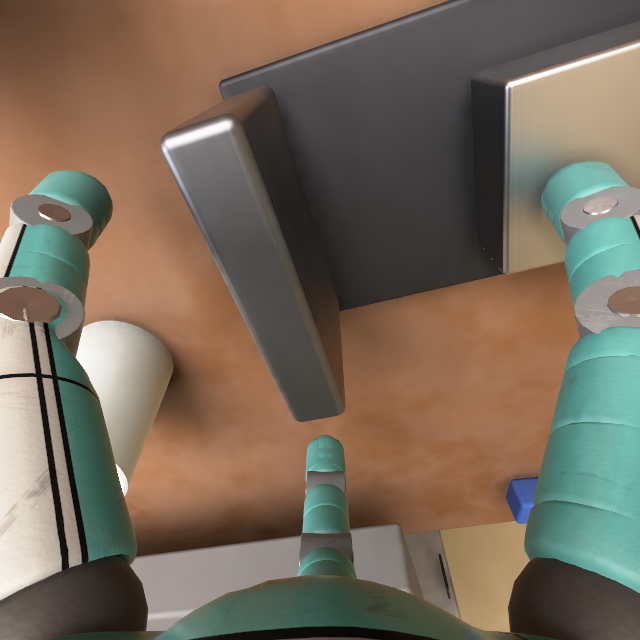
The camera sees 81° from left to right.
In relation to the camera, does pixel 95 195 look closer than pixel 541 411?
Yes

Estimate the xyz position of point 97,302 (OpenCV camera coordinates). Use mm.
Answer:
(-106, -8, 179)

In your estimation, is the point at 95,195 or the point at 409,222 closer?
the point at 95,195

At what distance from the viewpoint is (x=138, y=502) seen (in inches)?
11.33

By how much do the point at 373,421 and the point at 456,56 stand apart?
0.184m

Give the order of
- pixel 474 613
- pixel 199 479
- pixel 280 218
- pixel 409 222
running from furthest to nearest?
1. pixel 474 613
2. pixel 199 479
3. pixel 409 222
4. pixel 280 218

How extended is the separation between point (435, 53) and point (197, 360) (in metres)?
0.168

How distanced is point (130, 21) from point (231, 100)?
5.1 cm

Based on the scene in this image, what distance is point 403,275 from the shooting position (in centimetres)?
16.4

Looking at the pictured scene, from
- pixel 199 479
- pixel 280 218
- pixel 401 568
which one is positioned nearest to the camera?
pixel 280 218

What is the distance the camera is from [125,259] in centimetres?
16.5

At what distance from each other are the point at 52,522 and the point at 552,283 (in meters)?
0.192

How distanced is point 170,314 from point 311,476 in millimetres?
101

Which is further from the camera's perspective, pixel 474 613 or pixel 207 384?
pixel 474 613

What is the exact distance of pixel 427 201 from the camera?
0.144m

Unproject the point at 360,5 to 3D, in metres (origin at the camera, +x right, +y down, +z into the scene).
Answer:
(0.012, -0.096, 0.114)

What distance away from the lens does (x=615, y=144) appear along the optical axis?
105mm

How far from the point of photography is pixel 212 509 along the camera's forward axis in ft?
0.964

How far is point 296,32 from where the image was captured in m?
0.118

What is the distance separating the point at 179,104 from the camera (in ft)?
0.425

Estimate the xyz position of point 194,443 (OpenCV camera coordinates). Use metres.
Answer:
(-0.082, 0.080, 0.244)

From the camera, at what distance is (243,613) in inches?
1.11
